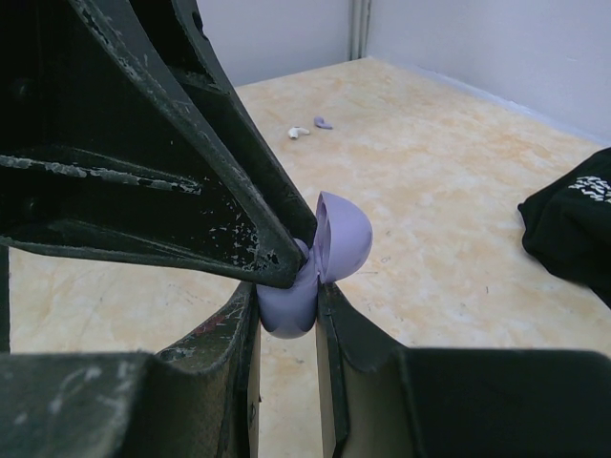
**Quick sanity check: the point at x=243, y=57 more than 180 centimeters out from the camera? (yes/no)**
No

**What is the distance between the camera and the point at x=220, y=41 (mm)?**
708 millimeters

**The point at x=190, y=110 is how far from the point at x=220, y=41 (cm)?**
71.4 centimeters

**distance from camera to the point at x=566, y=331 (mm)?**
289 millimeters

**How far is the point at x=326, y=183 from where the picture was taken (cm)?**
45.1 centimeters

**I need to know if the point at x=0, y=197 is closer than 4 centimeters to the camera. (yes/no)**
No

